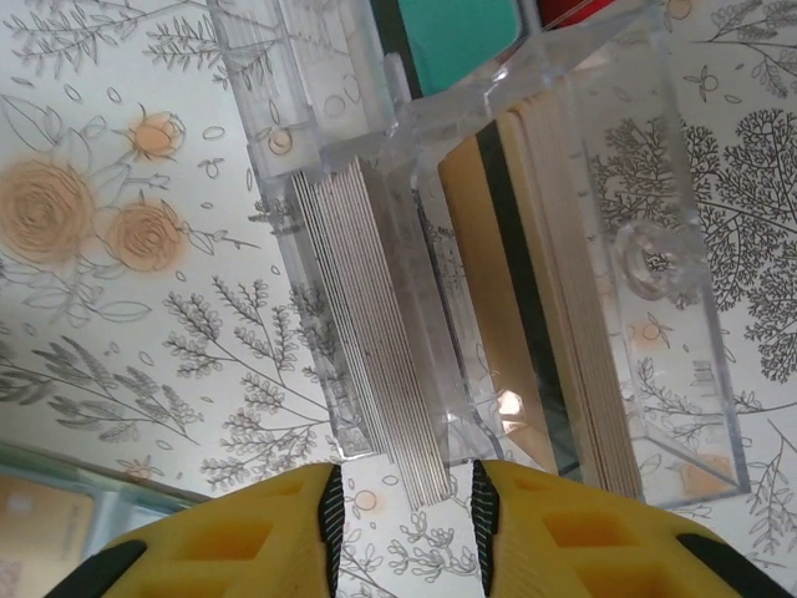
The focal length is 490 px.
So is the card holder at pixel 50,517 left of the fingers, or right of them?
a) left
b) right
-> a)
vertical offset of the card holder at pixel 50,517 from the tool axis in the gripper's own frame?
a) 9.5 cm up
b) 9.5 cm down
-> b)
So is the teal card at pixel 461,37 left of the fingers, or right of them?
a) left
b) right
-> b)
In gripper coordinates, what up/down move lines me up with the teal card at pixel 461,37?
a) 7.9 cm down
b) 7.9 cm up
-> b)
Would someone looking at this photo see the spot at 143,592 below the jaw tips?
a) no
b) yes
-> b)
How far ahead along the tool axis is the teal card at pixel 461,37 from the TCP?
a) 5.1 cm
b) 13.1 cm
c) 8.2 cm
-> a)
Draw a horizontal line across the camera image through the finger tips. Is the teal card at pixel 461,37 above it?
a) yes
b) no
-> a)
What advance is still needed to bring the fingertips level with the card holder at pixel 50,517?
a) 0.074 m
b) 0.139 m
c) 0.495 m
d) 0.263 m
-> a)
